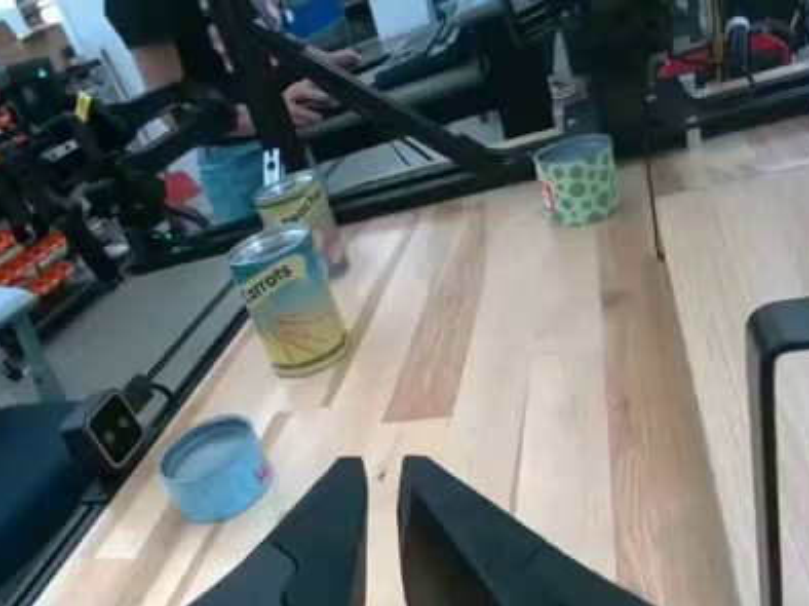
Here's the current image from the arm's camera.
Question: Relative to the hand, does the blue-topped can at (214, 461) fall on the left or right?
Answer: left

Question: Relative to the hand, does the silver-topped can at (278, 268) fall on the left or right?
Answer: left

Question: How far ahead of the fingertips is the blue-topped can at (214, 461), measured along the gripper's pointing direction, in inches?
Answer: 10.9 inches

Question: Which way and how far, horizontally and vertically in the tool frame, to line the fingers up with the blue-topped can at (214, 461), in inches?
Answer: 3.1 inches to the left / 5.5 inches down

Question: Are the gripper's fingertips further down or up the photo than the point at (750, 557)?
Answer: up

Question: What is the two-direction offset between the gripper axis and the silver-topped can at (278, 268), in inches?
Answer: 1.7 inches to the left / 1.6 inches down

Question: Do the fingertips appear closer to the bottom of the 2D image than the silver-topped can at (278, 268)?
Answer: yes

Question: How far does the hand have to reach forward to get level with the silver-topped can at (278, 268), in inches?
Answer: 15.0 inches

